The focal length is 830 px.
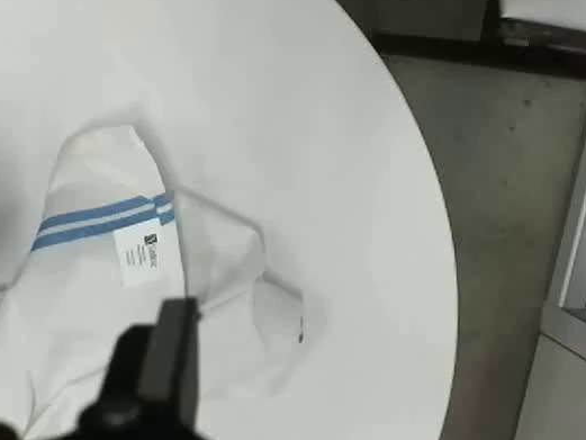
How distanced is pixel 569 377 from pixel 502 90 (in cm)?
59.5

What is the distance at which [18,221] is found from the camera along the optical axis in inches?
24.21

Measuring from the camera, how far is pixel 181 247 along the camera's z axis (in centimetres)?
62.7

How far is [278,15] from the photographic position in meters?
0.639

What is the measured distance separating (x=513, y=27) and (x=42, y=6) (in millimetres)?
798

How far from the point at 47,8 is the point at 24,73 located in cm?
5.0

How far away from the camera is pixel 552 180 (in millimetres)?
1731

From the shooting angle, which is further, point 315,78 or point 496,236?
point 496,236

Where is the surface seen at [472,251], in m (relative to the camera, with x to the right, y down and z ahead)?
(0.371, 0.065, 1.715)

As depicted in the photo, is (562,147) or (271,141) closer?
(271,141)

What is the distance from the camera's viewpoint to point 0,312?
0.606m

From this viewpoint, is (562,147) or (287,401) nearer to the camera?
(287,401)

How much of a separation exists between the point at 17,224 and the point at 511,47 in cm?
80.5

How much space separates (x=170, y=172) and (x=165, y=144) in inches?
0.87

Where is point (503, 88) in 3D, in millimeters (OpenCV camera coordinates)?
(416, -261, 1658)

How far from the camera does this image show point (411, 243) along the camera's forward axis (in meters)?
0.709

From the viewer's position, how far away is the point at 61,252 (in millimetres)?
596

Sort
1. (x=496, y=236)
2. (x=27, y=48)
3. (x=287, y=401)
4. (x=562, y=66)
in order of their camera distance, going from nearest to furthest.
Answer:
1. (x=27, y=48)
2. (x=287, y=401)
3. (x=562, y=66)
4. (x=496, y=236)

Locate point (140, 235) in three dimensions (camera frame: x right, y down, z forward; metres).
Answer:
(-0.111, 0.011, 0.594)

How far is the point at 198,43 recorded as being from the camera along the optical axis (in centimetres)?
62.6

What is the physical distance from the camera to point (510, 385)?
1809 millimetres

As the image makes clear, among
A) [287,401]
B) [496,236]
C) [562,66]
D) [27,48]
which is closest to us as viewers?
[27,48]

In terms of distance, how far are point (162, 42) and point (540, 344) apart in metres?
1.382
